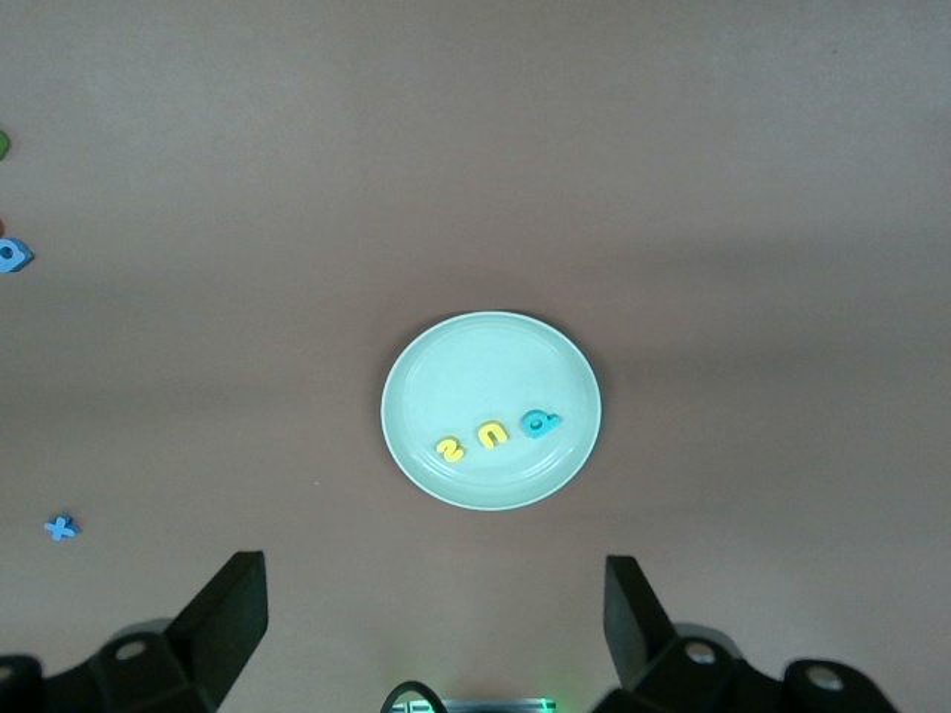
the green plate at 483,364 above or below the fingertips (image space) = above
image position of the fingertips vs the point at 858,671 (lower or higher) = higher
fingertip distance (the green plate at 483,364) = 36.6 cm
